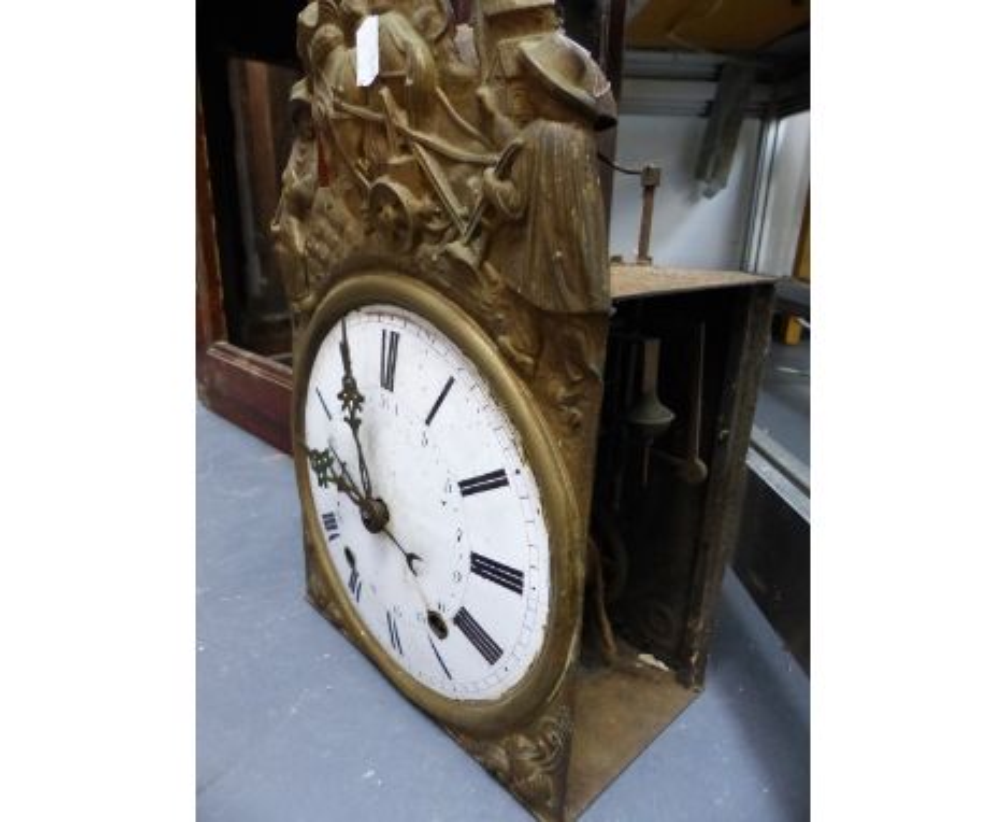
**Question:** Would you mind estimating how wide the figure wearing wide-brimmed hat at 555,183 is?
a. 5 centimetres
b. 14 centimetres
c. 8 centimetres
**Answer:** a.

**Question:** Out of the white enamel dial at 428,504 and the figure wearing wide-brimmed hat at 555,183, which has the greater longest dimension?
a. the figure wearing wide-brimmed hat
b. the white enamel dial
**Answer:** b.

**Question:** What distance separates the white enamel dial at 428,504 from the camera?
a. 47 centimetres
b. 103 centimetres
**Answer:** a.

